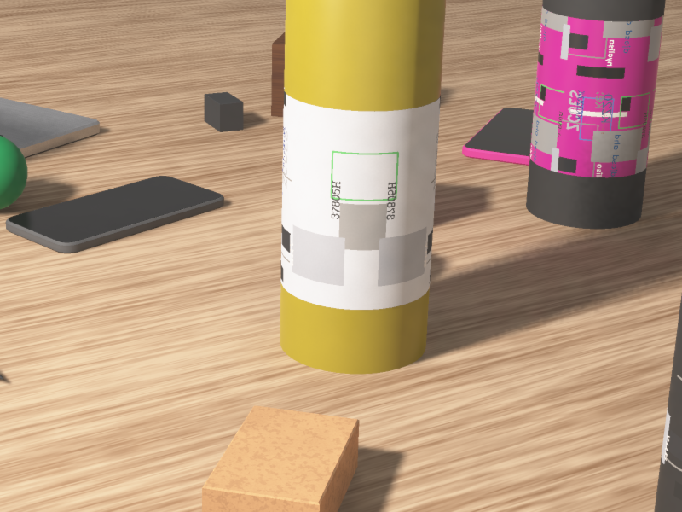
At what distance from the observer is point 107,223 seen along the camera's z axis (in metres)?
1.017

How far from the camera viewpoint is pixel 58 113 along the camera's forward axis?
1264 millimetres

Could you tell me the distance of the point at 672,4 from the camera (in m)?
1.893

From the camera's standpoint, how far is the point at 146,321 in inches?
34.64

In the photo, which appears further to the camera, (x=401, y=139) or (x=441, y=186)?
(x=441, y=186)

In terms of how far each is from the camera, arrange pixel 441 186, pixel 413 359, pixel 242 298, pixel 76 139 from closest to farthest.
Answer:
1. pixel 413 359
2. pixel 242 298
3. pixel 441 186
4. pixel 76 139

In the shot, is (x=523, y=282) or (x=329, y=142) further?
(x=523, y=282)

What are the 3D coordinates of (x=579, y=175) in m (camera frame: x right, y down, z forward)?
(0.175, -0.059, 1.049)

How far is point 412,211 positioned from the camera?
796mm

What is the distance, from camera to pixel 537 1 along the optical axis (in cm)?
188.6

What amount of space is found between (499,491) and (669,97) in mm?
821

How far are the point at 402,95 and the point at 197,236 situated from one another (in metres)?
0.298

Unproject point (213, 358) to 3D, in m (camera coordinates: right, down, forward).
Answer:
(-0.074, 0.060, 0.833)

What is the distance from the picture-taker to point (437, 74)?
0.784m

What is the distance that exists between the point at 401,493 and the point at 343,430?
0.041 meters

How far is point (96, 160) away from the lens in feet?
3.871

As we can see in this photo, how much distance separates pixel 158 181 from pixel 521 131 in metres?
0.346
